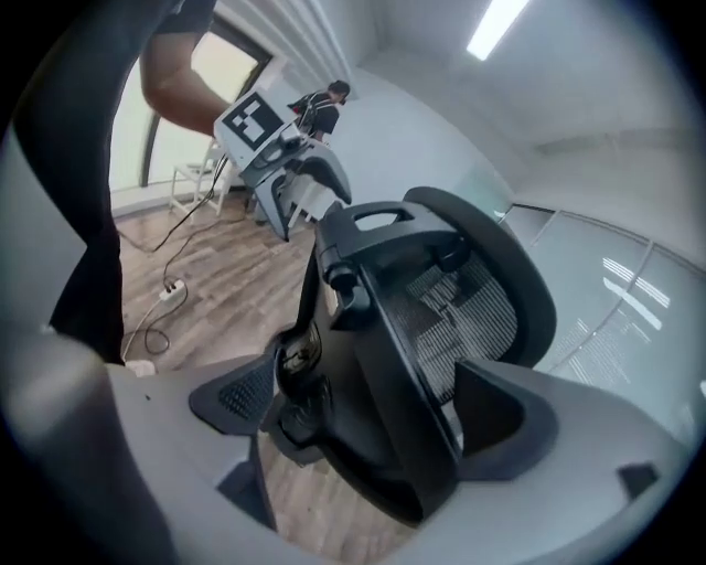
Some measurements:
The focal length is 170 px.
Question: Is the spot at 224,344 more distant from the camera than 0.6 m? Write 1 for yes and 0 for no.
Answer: 1

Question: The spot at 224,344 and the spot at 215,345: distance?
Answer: My estimate is 0.05 m.

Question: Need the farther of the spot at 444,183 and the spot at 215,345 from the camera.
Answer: The spot at 444,183 is further away.

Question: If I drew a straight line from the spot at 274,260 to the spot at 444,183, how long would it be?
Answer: My estimate is 2.32 m.

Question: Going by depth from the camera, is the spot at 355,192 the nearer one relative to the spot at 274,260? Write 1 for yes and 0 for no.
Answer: 0

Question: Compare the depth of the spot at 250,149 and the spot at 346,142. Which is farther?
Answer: The spot at 346,142, I'd say.

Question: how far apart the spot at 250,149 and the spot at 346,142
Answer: Best guess: 2.48 m.

